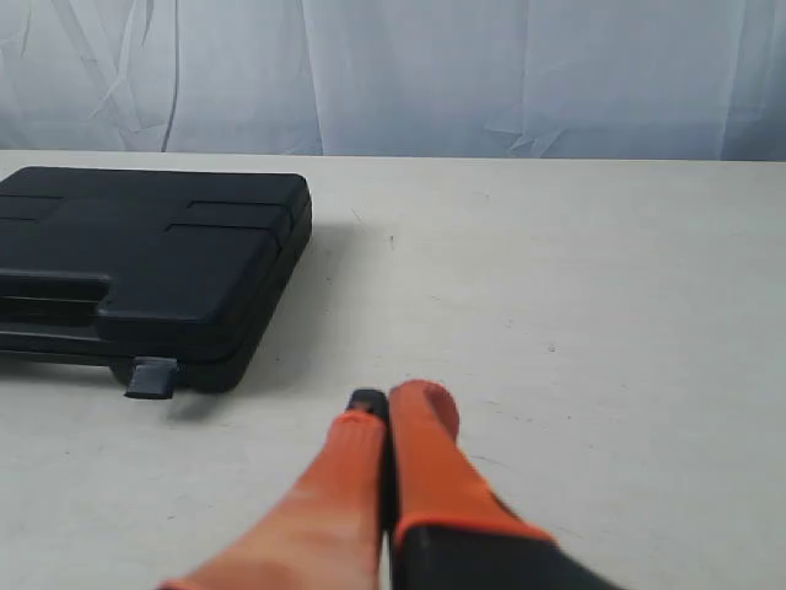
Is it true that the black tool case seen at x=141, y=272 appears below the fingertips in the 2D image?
no
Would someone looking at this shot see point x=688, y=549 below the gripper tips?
yes
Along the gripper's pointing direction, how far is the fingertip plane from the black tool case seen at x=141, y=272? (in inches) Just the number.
11.0
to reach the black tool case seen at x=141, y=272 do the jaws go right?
no
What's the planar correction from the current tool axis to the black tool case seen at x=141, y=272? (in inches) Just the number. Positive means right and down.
-6.4, 2.8
